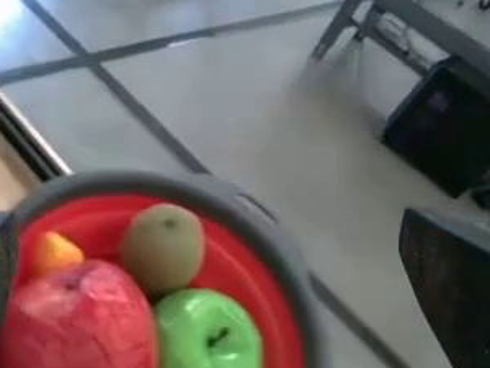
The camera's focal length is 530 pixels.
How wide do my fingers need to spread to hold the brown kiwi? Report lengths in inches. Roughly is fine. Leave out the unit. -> 2
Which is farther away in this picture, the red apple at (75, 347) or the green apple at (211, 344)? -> green apple
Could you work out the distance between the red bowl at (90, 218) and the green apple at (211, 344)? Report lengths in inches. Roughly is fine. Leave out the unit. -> 4
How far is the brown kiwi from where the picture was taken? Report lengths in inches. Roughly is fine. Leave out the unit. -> 12
